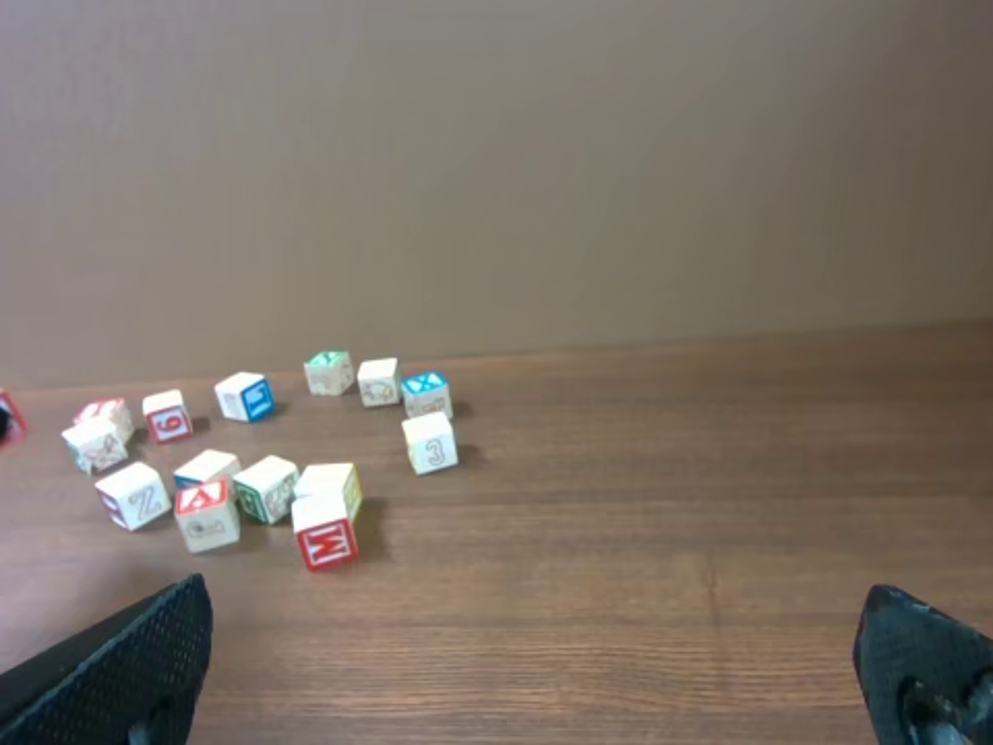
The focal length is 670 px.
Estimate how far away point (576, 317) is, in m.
0.624
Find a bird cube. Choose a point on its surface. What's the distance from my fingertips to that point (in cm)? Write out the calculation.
Where the fingertips would meet: at (532, 617), depth ≈ 9.5 cm
Bird cube: at (431, 445), depth ≈ 46.0 cm
Forward = object depth − fingertip depth = 46.0 − 9.5 = 36.5 cm
Right of the fingertips ≈ -7.0 cm
Down from the fingertips ≈ 1.6 cm
Total distance = √(forward² + right² + down²) = √(36.5² + (-7.0)² + 1.6²) = 37.2 cm
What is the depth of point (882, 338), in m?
0.590
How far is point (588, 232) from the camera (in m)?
0.588
